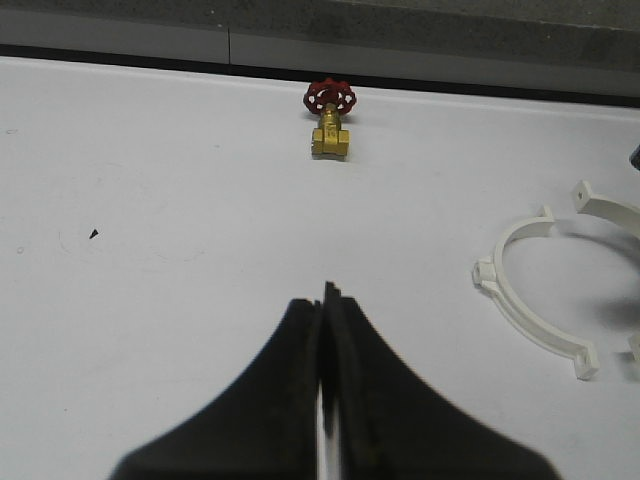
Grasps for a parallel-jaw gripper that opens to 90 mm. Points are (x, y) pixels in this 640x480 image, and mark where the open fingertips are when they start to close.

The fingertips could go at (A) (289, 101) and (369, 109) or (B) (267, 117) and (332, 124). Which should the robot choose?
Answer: A

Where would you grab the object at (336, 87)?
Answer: [[296, 129], [360, 138]]

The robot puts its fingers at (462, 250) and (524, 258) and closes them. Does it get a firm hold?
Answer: Yes

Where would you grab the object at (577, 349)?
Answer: [[460, 272], [512, 280]]

